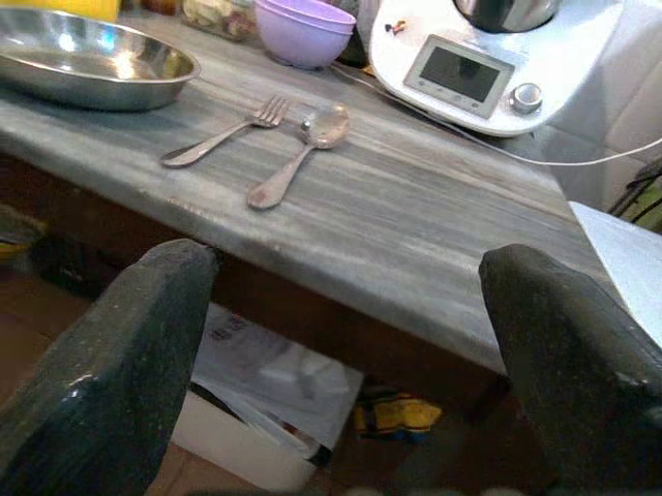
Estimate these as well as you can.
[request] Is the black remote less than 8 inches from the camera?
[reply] Not in frame.
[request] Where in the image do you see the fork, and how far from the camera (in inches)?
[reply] (222, 135), 12 inches
